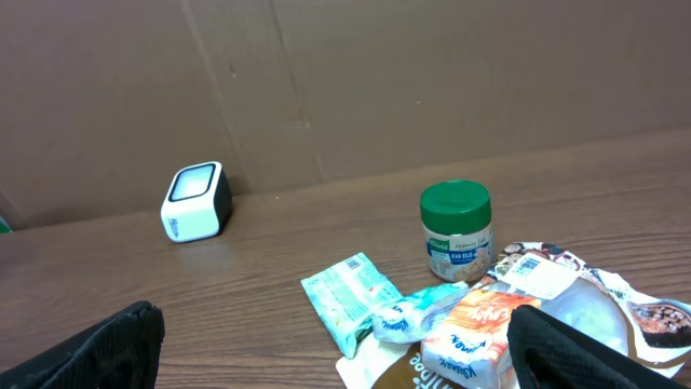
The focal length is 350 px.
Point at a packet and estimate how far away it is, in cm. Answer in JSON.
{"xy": [349, 290], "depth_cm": 34.4}
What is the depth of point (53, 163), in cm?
73.9
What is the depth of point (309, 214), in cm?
55.2
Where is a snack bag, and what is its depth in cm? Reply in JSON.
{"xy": [466, 356], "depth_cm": 20.6}
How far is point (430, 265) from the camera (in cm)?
36.1
